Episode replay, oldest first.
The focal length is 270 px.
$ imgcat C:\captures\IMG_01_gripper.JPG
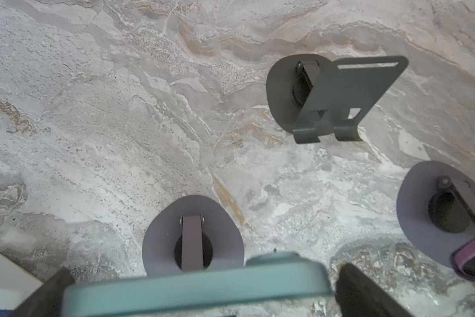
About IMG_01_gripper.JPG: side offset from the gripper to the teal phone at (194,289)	left: 0.2 cm
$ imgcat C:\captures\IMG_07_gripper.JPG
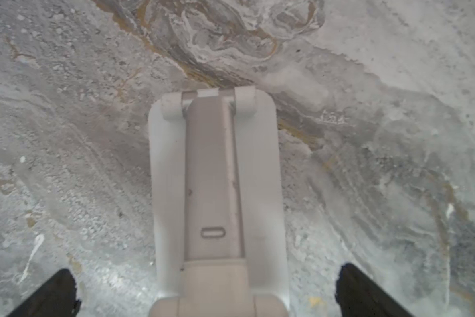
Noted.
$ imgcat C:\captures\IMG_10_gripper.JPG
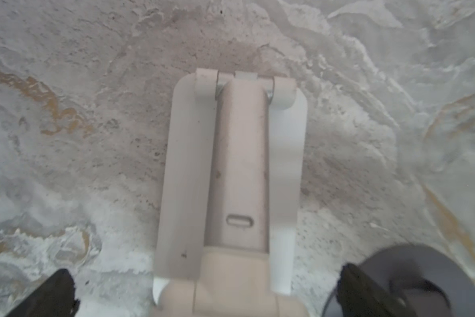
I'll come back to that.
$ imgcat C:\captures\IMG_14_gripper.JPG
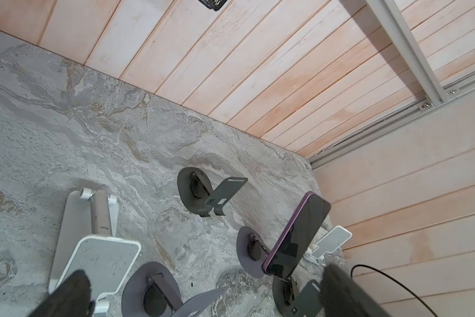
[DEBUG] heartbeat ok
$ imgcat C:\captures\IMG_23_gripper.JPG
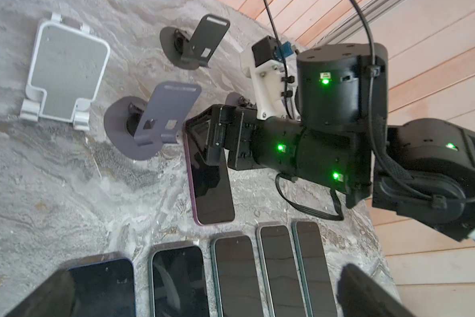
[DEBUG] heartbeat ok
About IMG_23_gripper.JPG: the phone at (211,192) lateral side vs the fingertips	right
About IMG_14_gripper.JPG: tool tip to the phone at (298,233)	40.3 cm
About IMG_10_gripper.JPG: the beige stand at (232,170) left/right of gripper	right
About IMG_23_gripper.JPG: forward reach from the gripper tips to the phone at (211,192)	25.1 cm
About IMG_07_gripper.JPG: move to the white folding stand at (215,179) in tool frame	right: 0.5 cm; up: 2.5 cm; forward: 2.3 cm
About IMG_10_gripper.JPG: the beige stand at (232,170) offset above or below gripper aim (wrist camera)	up: 3.0 cm
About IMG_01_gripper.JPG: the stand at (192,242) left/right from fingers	left: 0.8 cm
